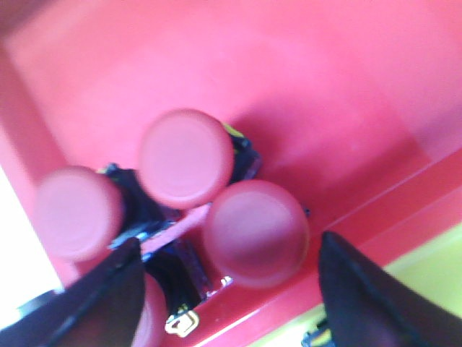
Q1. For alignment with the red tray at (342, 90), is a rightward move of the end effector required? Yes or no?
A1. yes

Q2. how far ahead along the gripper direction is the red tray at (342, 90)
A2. 10.1 centimeters

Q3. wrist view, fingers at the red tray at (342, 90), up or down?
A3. up

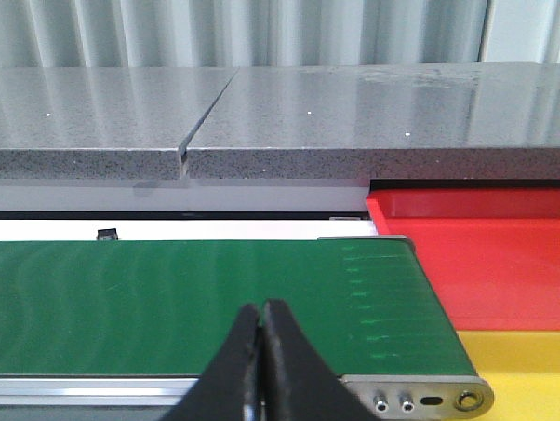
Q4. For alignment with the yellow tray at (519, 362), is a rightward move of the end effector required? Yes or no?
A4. yes

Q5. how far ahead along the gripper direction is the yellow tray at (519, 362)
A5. 17.5 centimeters

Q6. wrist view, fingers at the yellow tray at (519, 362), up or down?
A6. down

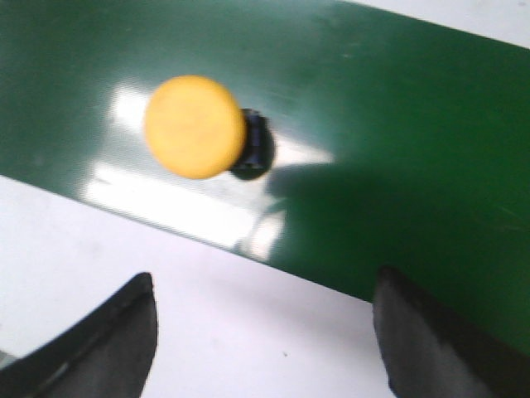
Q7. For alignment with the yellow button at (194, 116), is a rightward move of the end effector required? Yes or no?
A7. no

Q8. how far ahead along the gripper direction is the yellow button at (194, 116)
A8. 4.4 centimeters

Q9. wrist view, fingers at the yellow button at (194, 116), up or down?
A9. up

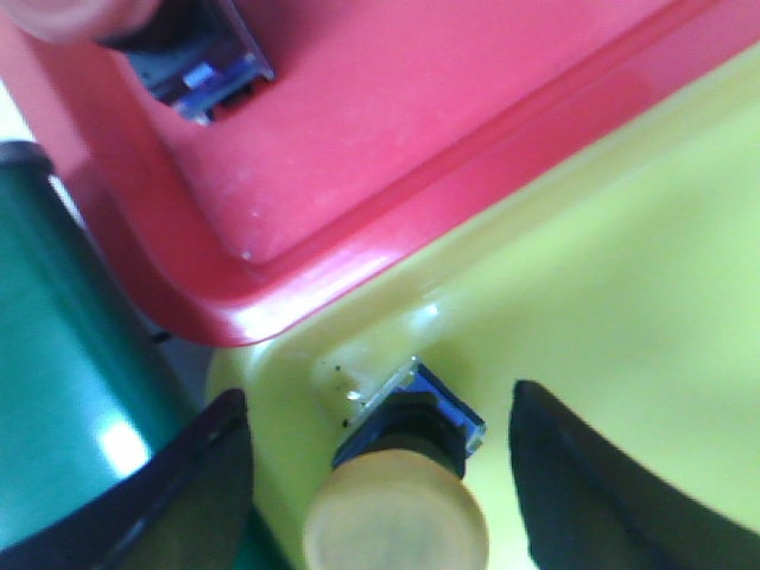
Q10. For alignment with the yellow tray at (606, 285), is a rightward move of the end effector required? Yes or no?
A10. yes

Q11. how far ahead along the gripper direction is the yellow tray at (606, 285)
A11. 7.2 centimeters

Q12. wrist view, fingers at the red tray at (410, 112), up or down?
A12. up

